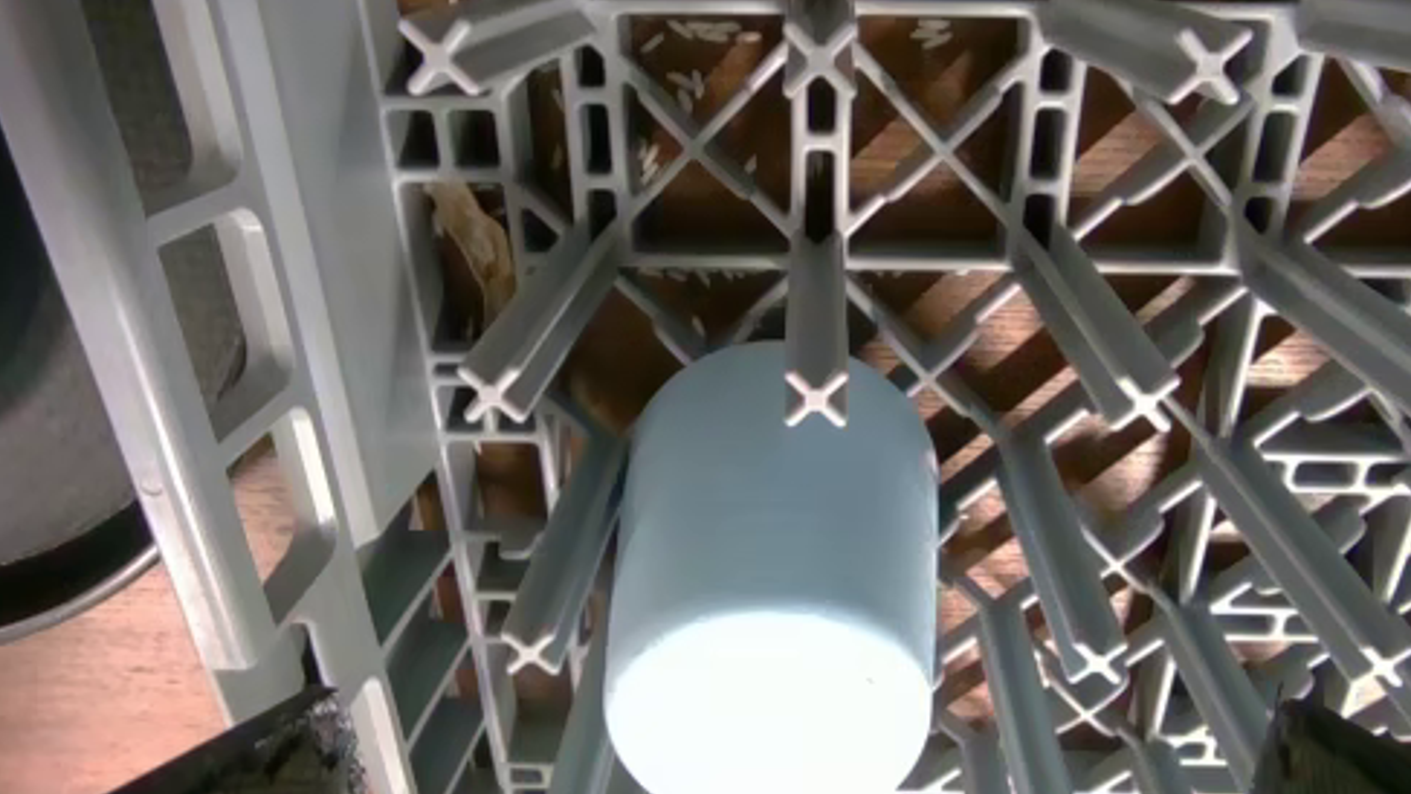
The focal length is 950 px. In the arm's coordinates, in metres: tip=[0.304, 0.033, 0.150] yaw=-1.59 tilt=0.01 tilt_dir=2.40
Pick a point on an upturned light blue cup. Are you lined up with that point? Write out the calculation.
Upturned light blue cup: pixel (769, 578)
Where the gripper would land: (803, 285)
Error right in the picture ≈ -0.005 m
Error up in the picture ≈ -0.023 m
Picture right, in the arm's axes = (cos(yaw), sin(yaw)) = (cos(-1.59), sin(-1.59)) = (-0.019, -1.000)
Picture up, in the arm's axes = (-sin(yaw), cos(yaw)) = (1.000, -0.019)
Move = error right · picture right + error up · picture up = -0.005 · (-0.019, -1.000) + (-0.023) · (1.000, -0.019) = (-0.023, 0.005) m
New position = tip + move = (0.304, 0.033) + (-0.023, 0.005) = (0.281, 0.038) m
Distance to move = √((-0.023)² + 0.005²) = 0.024 m
Lined up (within 0.02 m)? 0.024 ≥ 0.02, so no
